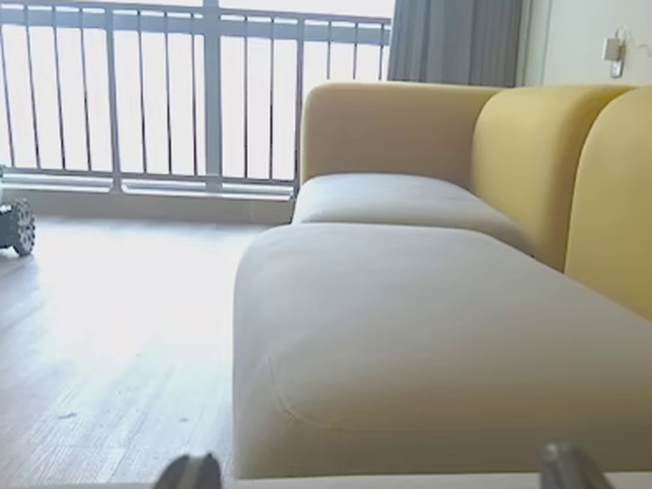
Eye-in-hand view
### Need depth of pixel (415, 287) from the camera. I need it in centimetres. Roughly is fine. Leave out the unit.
119

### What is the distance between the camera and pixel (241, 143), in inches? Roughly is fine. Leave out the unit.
167

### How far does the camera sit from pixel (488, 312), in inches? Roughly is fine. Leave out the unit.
41

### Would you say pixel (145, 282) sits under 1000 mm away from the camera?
No

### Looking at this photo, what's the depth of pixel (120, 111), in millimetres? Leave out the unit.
4165

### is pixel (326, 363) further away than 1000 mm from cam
No

